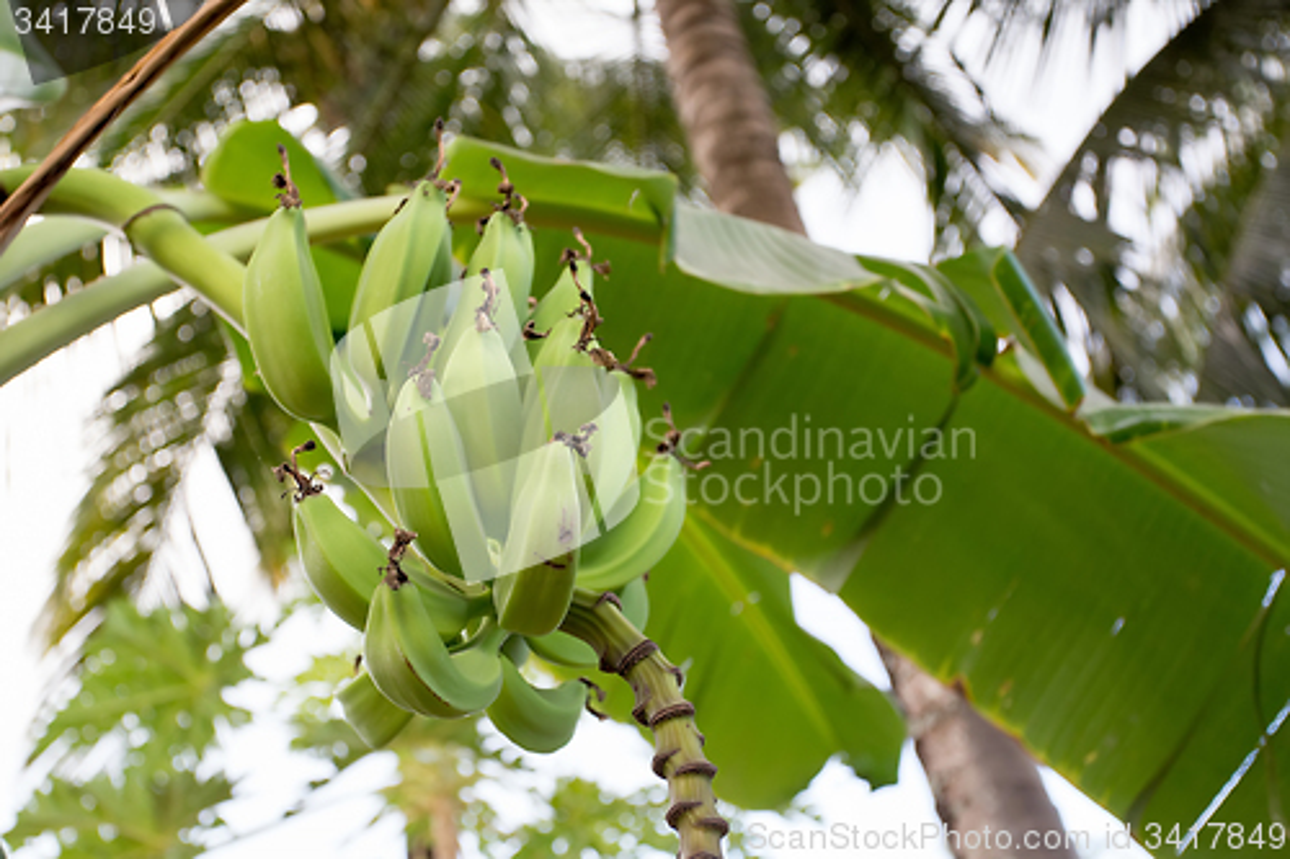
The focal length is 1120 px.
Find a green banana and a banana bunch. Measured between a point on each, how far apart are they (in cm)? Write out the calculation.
Green banana: pixel (290, 313), depth: about 66.4 cm
Banana bunch: pixel (463, 463), depth: about 63.0 cm
Difference in the image plane: about 13.9 cm
Depth difference = 66.4 - 63.0 = 3.4 cm
Total distance = sqrt(difference in the image plane^2 + depth difference^2) = sqrt(13.9^2 + 3.4^2) = 14.3 cm
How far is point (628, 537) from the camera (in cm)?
70.6
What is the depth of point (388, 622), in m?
0.585
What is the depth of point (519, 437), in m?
0.669
